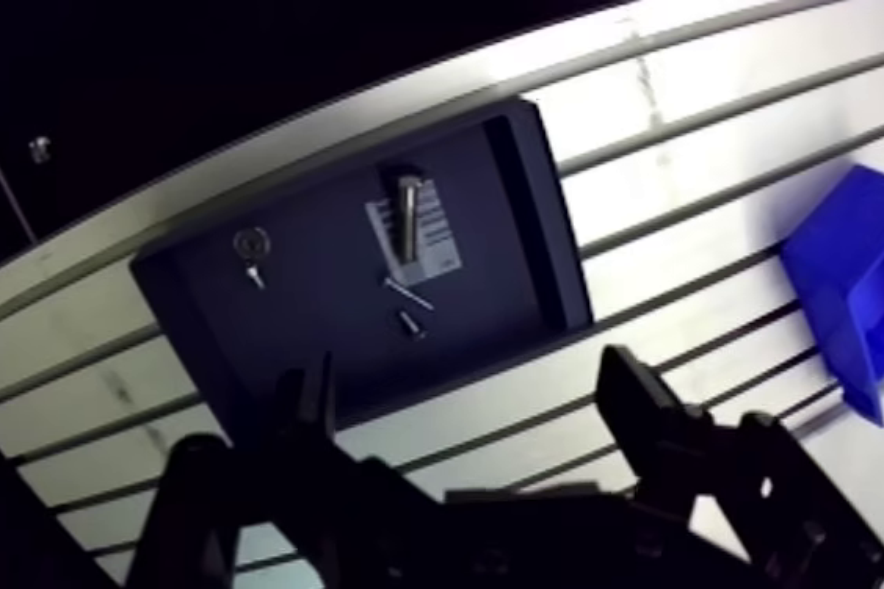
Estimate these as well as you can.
**Can u tell how long the dark tray at (248, 332) is
A rough figure will do.**
Approx. 21 cm.

**How far away does the dark tray at (248, 332) sit from the point where this was shot? A rough figure will do.**
Approx. 32 cm.

